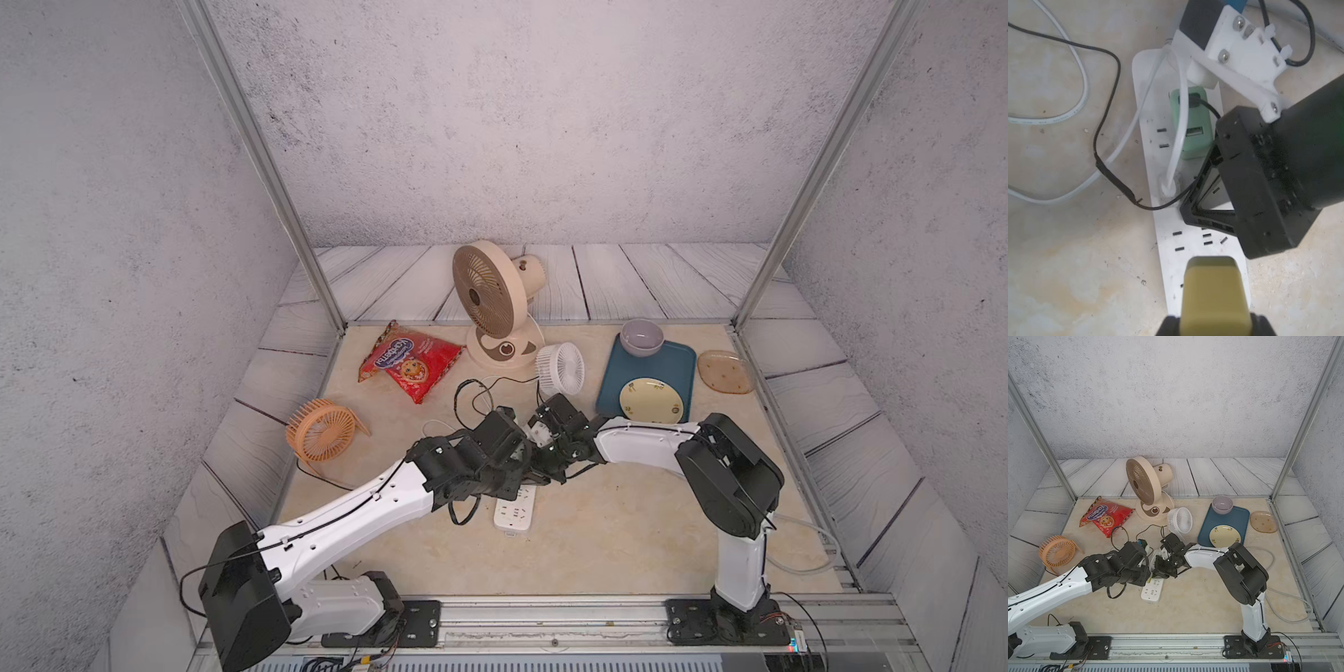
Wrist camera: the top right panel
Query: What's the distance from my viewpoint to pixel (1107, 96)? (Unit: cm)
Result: 22.7
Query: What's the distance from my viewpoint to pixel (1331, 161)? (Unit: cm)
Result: 10.0
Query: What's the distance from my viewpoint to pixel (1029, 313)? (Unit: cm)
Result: 21.0
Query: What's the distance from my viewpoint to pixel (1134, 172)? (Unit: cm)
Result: 22.3
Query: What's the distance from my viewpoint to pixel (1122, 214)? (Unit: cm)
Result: 22.0
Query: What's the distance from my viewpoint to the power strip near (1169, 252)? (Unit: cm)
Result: 21.0
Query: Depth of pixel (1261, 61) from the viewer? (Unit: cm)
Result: 14.0
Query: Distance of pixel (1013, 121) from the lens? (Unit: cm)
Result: 22.1
